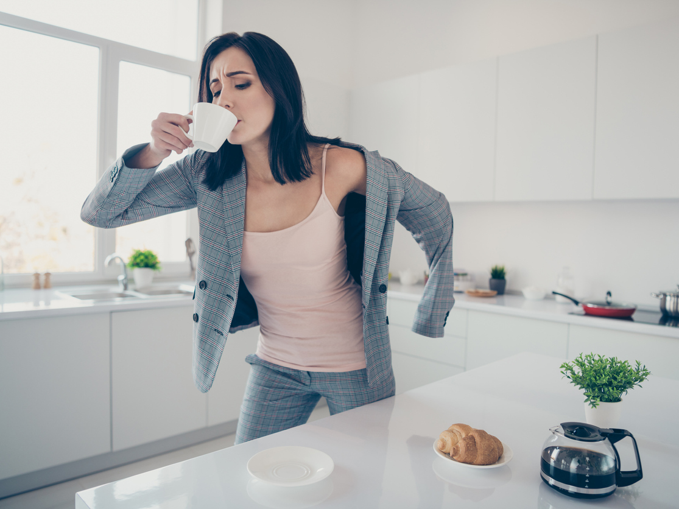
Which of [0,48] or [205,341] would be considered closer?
[205,341]

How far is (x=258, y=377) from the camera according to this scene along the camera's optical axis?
126 centimetres

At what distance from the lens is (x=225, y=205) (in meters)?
1.19

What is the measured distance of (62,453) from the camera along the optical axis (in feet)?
7.14

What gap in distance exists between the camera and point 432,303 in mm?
1291

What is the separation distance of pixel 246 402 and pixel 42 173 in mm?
2216

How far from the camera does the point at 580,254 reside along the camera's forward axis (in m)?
2.85

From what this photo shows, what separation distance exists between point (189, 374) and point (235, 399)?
35 centimetres

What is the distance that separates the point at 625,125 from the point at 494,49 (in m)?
1.22

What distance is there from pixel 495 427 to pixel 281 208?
695mm

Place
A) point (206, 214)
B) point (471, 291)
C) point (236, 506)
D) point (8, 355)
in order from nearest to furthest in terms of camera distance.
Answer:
point (236, 506), point (206, 214), point (8, 355), point (471, 291)

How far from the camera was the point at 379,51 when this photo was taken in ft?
13.1

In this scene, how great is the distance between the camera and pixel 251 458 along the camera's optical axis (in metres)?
0.77

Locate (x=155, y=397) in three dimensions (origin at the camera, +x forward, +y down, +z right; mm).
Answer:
(2456, 712, -916)

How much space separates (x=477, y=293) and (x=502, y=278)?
0.26 meters

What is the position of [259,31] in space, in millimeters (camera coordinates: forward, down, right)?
(3402, -1553, -557)

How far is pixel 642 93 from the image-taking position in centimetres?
228

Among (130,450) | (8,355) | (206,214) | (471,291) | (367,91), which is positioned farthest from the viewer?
(367,91)

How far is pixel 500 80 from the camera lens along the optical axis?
2814 millimetres

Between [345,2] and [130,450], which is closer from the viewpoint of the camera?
[130,450]

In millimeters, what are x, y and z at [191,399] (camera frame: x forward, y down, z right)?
(2594, 764, -780)

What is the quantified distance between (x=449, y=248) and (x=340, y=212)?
329 millimetres

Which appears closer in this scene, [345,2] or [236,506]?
[236,506]
